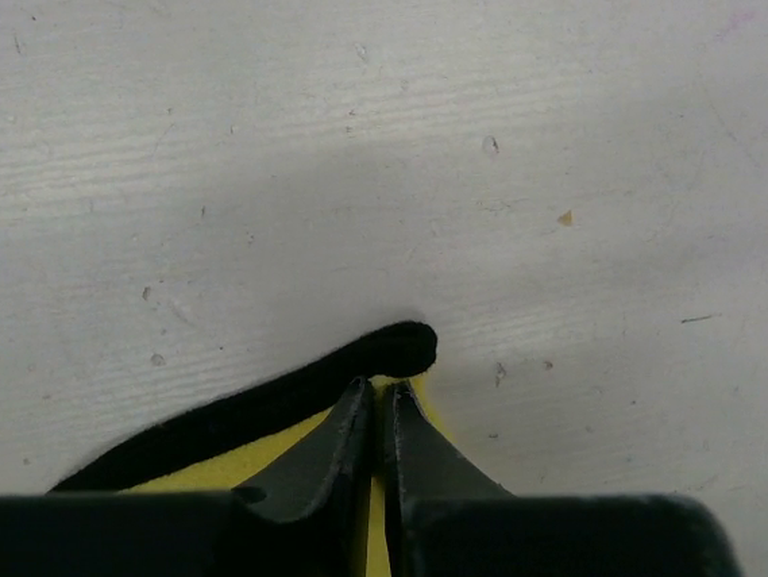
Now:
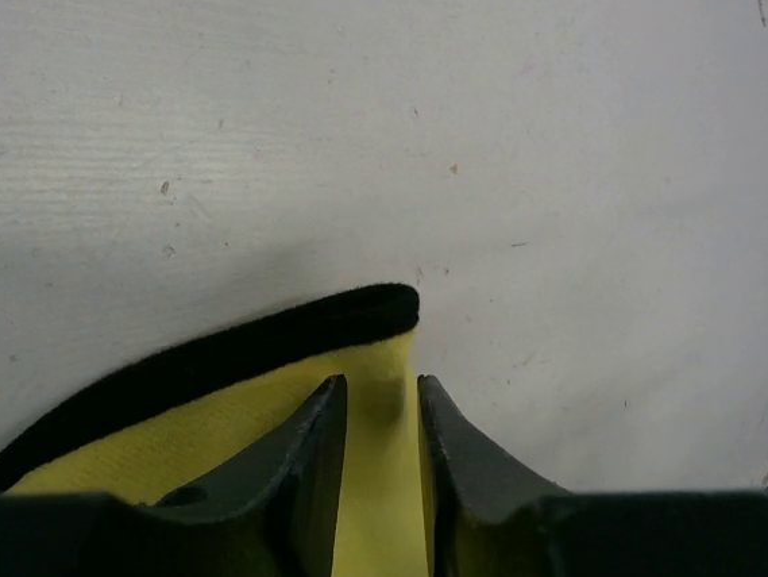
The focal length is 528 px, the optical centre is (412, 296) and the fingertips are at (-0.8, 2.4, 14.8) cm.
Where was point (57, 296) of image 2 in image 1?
[54, 407]
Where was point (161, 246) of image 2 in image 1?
[149, 354]
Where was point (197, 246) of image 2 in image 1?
[188, 348]
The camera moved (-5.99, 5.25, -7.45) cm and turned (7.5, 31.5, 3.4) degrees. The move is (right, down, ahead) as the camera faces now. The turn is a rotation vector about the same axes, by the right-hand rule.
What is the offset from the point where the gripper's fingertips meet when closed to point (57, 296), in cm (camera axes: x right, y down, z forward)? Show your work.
Match in image 1: (54, 407)
Lens distortion: small
Corrected for the turn = (54, 407) rotated by (-7.5, -31.5, -3.4) degrees = (-805, 706)
Disparity in x = -805 - 57 = -862 px
Pixels from centre = -805 - 412 = -1217 px
Depth = (focal length * move right - pixels from centre * move ahead) / disparity = (528 * (-5.99) - (-1217) * (-7.45)) / (-862) = (-3162.72 - 9066.65) / (-862) = -12229.37 / (-862) = 14.2 cm
Right of the camera: about -9.7 cm
Down from the camera: about 0.0 cm
Offset = (right, down, depth) - fingertips = (-9.7, 0.0, 14.2) - (-0.8, 2.4, 14.8) = (-8.9, -2.4, -0.6) cm
Would the fingertips close on that exact spot? no
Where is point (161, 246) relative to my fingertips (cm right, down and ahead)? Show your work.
Match in image 1: (149, 354)
Lens distortion: small
Corrected for the turn = (149, 354) rotated by (-7.5, -31.5, -3.4) degrees = (-448, 535)
Disparity in x = -448 - 161 = -609 px
Pixels from centre = -448 - 412 = -860 px
Depth = (focal length * move right - pixels from centre * move ahead) / disparity = (528 * (-5.99) - (-860) * (-7.45)) / (-609) = (-3162.72 - 6407) / (-609) = -9569.72 / (-609) = 15.7 cm
Right of the camera = (x - centre x) * depth / focal length = (161 - 412) * 15.7 / 528 = -7.5 cm
Down from the camera = (y - centre y) * depth / focal length = (246 - 296) * 15.7 / 528 = -1.5 cm
Offset = (right, down, depth) - fingertips = (-7.5, -1.5, 15.7) - (-0.8, 2.4, 14.8) = (-6.7, -3.9, 0.9) cm
Would the fingertips close on that exact spot? no
